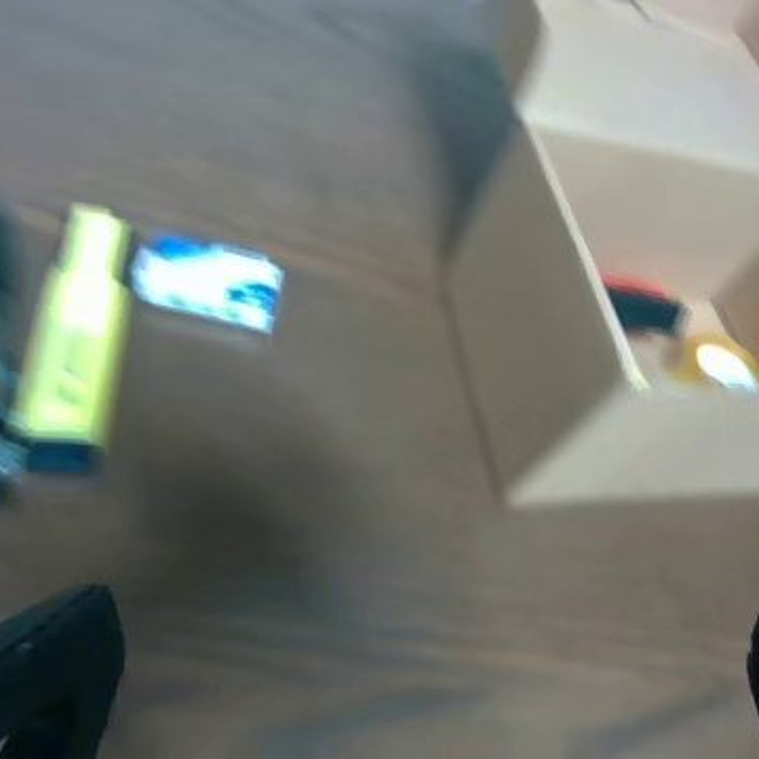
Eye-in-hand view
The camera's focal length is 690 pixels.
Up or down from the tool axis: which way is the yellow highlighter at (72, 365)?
down

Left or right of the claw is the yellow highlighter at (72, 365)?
left

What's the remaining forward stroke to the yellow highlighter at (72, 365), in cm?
15.2

